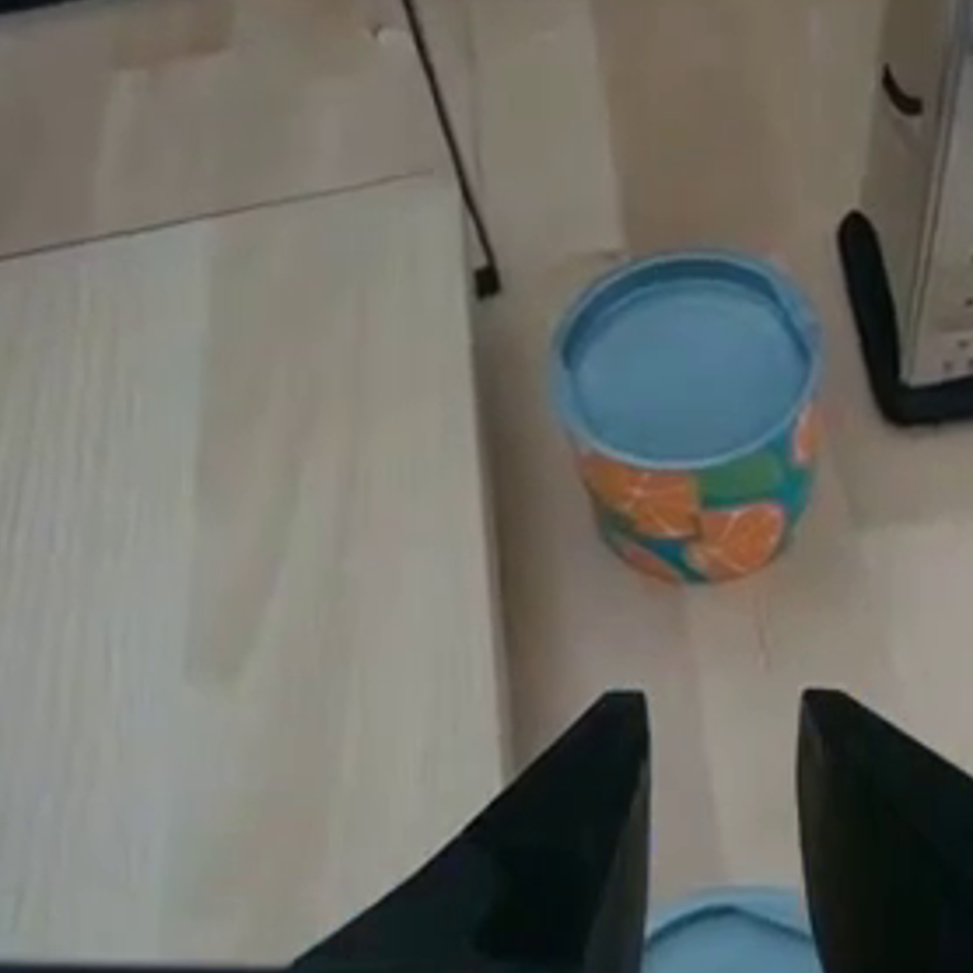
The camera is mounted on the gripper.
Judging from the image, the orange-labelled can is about 0.08m long.
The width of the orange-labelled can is 0.06m.
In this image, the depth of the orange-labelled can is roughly 0.26m.
